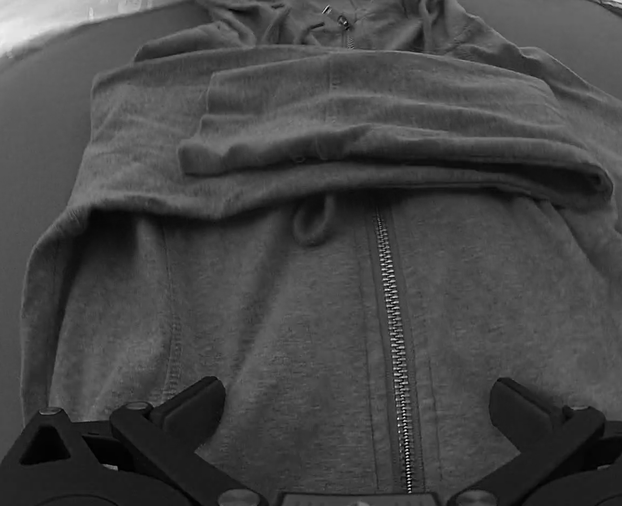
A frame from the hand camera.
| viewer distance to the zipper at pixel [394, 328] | 153 millimetres. |
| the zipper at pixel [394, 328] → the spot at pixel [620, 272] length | 112 millimetres. |
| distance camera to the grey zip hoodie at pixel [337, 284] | 165 millimetres. |
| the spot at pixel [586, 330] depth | 133 millimetres. |
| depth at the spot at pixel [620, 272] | 146 millimetres. |
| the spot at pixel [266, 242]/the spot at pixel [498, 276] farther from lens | The spot at pixel [266, 242]. |
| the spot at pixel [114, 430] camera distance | 82 millimetres. |
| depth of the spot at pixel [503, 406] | 115 millimetres. |
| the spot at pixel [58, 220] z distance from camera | 167 millimetres. |
